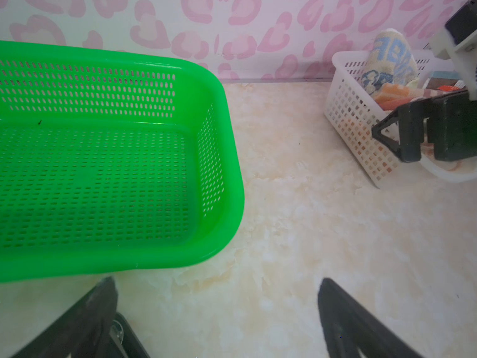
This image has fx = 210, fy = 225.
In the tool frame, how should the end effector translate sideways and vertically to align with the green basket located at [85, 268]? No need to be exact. Left 10 cm, down 4 cm.
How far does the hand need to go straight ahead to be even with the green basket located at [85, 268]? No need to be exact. 5 cm.
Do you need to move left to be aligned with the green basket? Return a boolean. True
